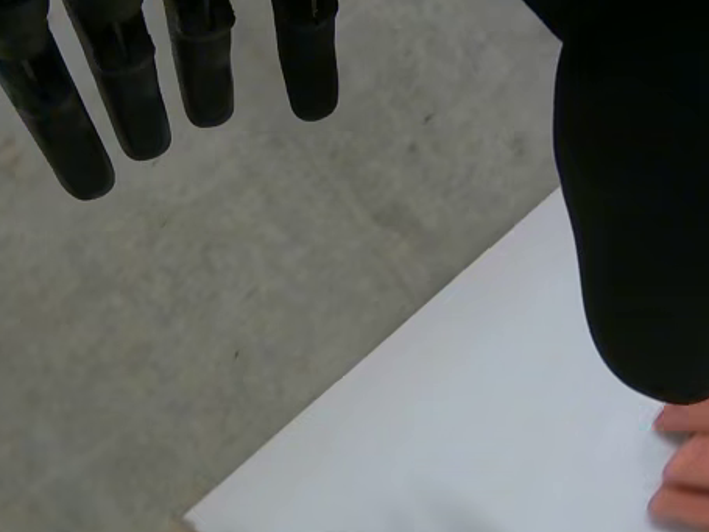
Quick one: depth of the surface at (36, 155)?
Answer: 0.613 m
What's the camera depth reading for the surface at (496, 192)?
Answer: 0.760 m
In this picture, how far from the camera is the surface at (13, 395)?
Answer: 0.608 m
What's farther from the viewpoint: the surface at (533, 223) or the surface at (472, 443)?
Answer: The surface at (533, 223)
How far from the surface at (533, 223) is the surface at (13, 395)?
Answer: 0.602 m
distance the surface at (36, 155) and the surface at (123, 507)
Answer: 0.387 m
